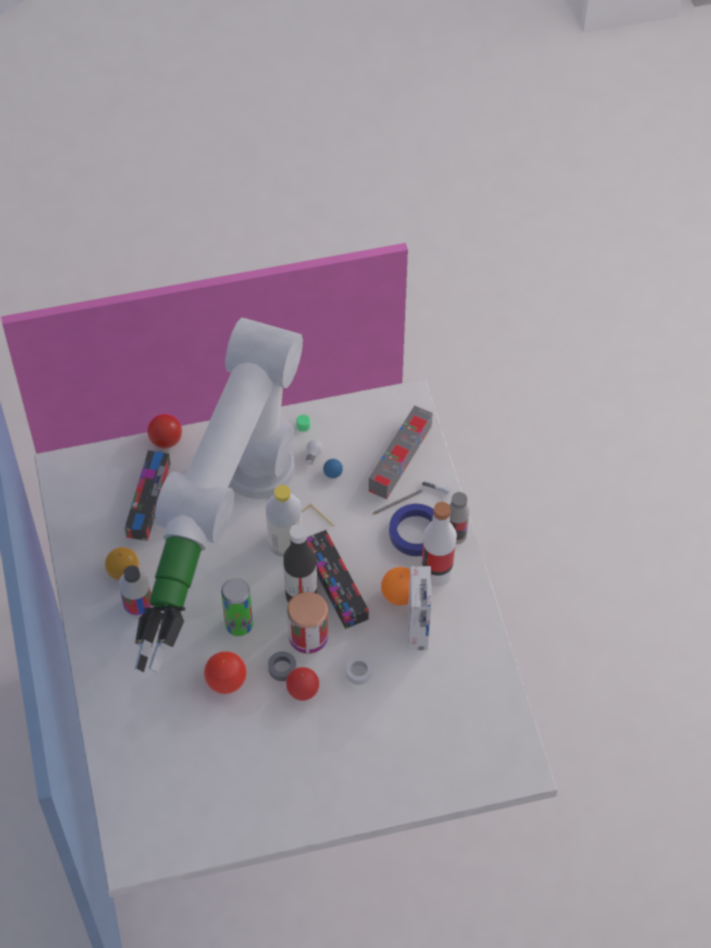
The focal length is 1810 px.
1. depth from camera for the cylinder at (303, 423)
Roughly 3.61 meters from the viewpoint.
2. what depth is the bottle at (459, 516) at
About 3.40 meters.
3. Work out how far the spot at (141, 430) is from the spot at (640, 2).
About 2.40 meters, straight-line.
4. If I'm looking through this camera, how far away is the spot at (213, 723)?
About 3.28 meters.
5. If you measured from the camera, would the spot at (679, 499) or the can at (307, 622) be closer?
That's the can at (307, 622).
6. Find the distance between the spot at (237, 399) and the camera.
About 3.29 meters from the camera.
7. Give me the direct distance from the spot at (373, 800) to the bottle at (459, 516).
It's about 0.56 meters.
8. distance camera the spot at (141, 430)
3.96 meters.
